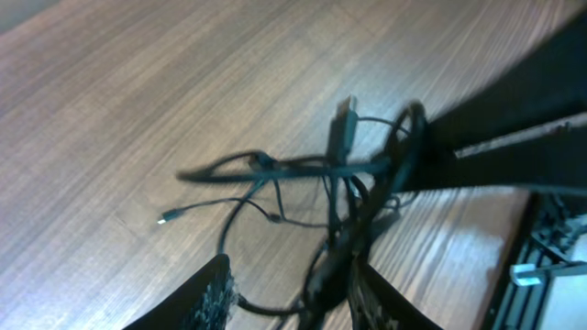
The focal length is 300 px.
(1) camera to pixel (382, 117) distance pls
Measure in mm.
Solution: 463 millimeters.
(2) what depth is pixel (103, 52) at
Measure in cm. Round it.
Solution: 41 centimeters.
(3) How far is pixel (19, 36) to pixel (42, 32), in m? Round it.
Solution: 0.03 meters.
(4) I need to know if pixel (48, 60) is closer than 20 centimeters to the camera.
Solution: No.
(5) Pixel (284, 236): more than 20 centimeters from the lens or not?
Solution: Yes.
